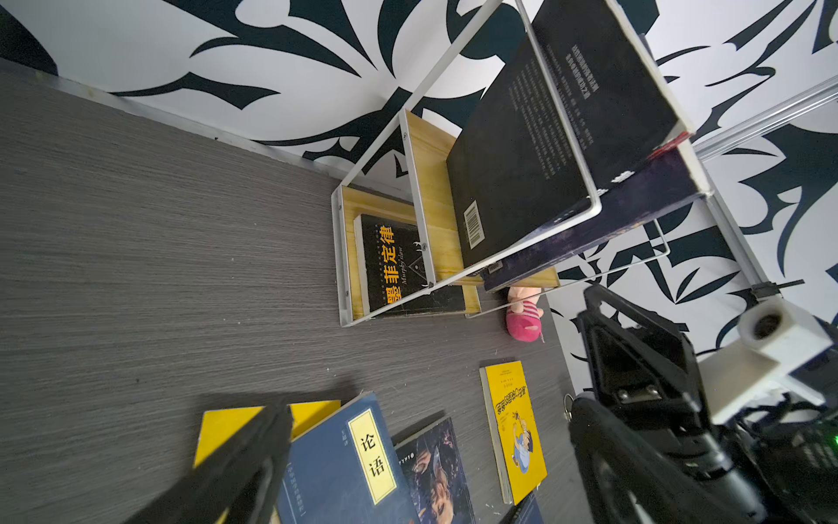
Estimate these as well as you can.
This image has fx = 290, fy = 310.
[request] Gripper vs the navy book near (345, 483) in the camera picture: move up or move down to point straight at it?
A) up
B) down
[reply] B
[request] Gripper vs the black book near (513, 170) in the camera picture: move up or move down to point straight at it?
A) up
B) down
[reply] A
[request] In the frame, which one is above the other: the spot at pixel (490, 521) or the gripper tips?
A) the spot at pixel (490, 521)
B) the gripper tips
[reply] B
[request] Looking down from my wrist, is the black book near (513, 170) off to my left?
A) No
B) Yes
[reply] A
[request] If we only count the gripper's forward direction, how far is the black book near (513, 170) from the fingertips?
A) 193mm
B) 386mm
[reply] A
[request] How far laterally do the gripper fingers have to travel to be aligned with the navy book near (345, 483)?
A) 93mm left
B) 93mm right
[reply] A
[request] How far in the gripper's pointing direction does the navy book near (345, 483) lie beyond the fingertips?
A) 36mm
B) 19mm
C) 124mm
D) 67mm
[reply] C
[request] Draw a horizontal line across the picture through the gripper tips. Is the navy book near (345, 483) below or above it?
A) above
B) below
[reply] B
